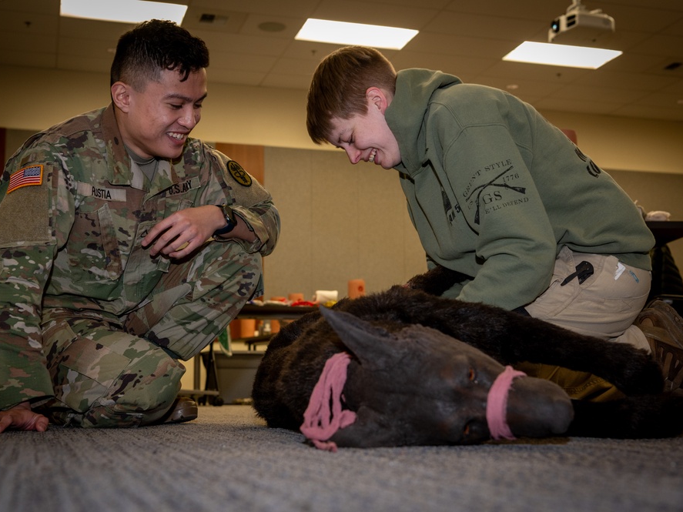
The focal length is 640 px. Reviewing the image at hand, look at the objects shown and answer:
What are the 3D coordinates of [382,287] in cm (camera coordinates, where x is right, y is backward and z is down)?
(50, -797, 39)

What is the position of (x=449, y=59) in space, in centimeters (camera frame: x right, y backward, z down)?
(117, -700, -213)

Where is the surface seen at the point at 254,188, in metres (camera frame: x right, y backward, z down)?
(-0.31, -2.31, -0.24)

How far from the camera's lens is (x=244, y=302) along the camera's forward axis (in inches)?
86.6

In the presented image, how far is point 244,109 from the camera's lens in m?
7.74

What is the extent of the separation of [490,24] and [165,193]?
4.91 m

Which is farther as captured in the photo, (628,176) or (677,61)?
(628,176)

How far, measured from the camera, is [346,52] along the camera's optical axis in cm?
178

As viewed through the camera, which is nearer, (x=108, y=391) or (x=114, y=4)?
(x=108, y=391)

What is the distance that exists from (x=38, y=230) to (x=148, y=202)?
412mm

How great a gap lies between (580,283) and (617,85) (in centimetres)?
703

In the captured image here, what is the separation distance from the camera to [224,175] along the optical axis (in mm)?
2258

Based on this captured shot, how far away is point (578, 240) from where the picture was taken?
1541mm

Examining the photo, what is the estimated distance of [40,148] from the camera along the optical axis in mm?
1840

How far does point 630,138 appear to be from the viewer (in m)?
8.99

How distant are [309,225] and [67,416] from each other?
609 cm

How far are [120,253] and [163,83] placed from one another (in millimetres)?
537

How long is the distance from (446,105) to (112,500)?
45.4 inches

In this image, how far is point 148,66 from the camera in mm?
1959

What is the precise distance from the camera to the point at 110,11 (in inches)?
229

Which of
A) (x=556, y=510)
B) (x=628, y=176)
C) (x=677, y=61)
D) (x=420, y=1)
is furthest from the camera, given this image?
(x=628, y=176)

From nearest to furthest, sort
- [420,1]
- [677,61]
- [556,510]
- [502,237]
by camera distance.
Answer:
1. [556,510]
2. [502,237]
3. [420,1]
4. [677,61]

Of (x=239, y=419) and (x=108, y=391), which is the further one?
(x=239, y=419)
